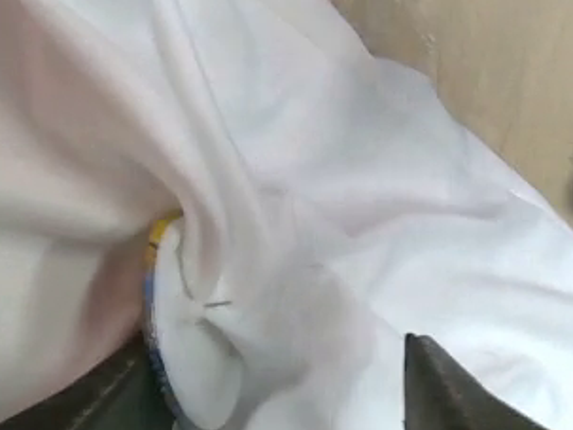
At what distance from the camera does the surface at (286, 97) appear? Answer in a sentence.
Measured from the camera, the surface at (286, 97) is 180 millimeters away.
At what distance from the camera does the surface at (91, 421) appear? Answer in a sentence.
Measured from the camera, the surface at (91, 421) is 96 millimeters away.
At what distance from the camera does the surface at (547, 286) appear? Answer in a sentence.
Measured from the camera, the surface at (547, 286) is 245 millimeters away.
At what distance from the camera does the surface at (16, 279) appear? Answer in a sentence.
Measured from the camera, the surface at (16, 279) is 134 millimeters away.
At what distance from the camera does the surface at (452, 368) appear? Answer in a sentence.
Measured from the camera, the surface at (452, 368) is 119 millimeters away.
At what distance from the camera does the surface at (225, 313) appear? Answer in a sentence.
Measured from the camera, the surface at (225, 313) is 146 millimeters away.
